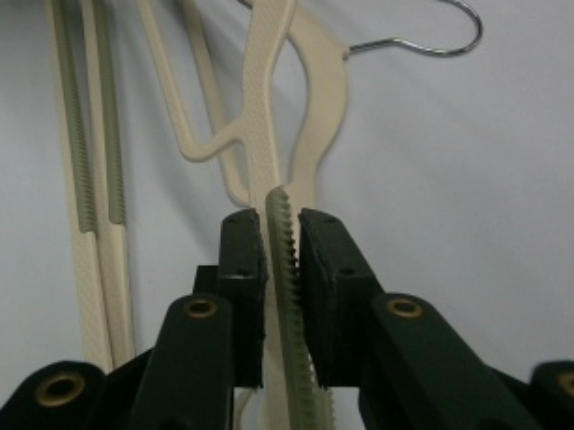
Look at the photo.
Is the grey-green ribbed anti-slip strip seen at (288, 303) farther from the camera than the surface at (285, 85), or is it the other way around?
surface at (285, 85)

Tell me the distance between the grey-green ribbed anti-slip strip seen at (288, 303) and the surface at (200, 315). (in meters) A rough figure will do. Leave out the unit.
0.03

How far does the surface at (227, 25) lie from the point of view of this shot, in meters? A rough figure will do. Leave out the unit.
0.22

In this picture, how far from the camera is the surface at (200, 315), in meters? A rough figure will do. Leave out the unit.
0.07

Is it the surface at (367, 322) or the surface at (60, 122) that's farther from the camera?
surface at (60, 122)

